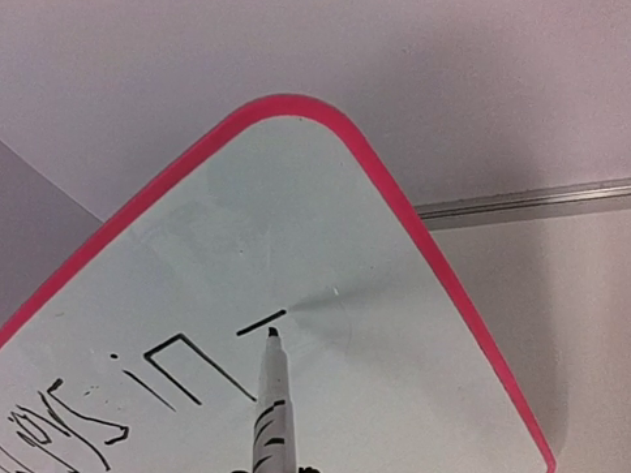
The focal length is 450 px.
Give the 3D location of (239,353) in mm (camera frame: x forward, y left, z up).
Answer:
(163, 28, -44)

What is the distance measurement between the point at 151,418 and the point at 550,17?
14.03 inches

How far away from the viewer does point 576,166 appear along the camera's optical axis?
367mm

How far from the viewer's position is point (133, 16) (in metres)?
0.384

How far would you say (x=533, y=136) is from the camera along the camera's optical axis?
363mm

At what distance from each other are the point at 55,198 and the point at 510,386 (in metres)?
0.824

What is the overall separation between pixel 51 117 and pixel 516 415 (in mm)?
668

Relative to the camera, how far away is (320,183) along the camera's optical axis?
5.22 inches

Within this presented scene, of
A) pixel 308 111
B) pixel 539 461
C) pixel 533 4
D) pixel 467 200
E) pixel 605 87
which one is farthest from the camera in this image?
pixel 467 200

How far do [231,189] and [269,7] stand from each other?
0.280 metres

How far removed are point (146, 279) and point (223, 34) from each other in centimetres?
31.2

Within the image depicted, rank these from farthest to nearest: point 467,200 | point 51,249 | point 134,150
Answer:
point 51,249, point 134,150, point 467,200

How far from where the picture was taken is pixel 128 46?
1.383ft

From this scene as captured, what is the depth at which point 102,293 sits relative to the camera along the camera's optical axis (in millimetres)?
147

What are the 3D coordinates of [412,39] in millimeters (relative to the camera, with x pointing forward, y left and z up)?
(333, -79, 157)

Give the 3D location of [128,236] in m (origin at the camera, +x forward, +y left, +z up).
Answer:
(0.137, 0.061, 0.000)

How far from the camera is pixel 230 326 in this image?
0.514 ft

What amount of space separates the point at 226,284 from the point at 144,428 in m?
0.093

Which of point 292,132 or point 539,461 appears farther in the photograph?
point 539,461

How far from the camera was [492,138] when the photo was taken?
1.254ft

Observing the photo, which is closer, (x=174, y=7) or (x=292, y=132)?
(x=292, y=132)

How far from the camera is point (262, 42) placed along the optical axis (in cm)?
37.9

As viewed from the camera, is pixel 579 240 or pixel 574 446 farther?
pixel 579 240
